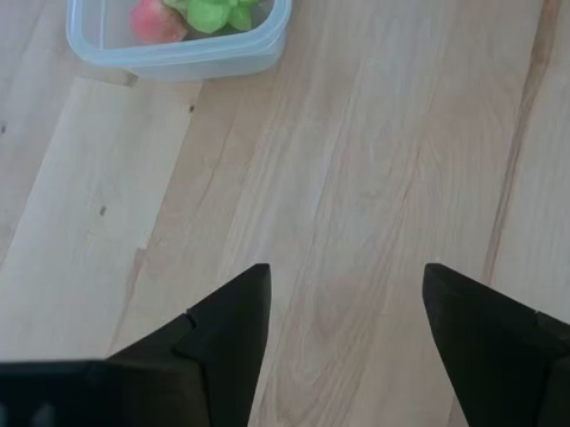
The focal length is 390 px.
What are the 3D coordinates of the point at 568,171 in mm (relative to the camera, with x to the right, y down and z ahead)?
(149, -22, 189)

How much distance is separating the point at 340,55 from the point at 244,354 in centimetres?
20.1

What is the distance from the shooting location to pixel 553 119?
195mm

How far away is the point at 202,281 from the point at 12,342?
0.127 m

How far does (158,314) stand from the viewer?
0.227 m

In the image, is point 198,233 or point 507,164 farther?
point 198,233

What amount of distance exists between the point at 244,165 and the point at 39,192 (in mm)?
139

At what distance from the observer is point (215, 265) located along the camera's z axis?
0.737 ft

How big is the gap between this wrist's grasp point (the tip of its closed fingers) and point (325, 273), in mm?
102

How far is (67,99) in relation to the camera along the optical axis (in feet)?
0.887

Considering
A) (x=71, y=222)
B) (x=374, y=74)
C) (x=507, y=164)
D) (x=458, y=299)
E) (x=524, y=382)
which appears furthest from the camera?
(x=71, y=222)

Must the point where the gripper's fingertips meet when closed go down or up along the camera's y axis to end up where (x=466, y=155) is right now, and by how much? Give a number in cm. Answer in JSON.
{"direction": "up", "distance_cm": 5.2}

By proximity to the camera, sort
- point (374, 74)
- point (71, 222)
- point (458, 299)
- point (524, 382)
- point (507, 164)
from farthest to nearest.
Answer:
point (71, 222) → point (374, 74) → point (507, 164) → point (458, 299) → point (524, 382)

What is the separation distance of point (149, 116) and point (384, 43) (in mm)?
154

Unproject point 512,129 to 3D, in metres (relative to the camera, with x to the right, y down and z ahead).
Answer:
(0.124, -0.046, 0.199)

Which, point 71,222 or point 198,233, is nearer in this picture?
point 198,233

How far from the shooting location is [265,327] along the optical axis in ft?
0.322

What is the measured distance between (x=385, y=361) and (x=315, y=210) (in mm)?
88

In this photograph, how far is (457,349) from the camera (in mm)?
84

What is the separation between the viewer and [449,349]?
0.289 ft

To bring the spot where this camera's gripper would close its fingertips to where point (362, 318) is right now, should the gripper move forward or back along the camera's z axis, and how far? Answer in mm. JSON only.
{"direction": "forward", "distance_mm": 92}

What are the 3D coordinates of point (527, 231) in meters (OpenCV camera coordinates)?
(0.126, 0.010, 0.189)

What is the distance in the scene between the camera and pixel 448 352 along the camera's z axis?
0.089 meters

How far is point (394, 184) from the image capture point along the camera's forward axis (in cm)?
20.9

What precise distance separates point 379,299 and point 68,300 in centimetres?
18.6

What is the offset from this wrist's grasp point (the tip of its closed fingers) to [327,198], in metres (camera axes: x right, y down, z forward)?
(0.005, -0.029, 0.108)
